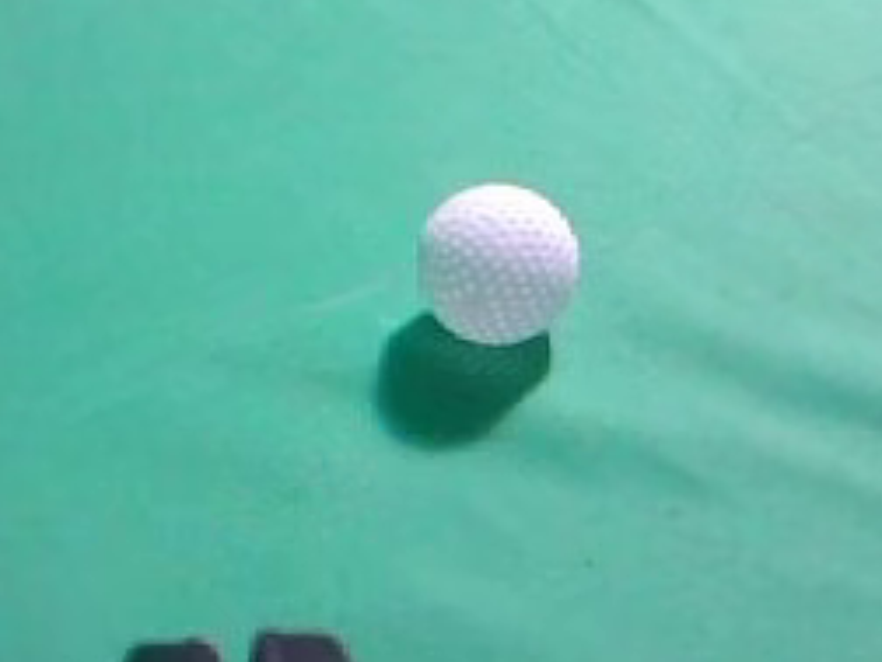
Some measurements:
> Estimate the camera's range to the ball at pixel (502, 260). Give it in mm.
352
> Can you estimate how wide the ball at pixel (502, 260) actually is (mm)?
32
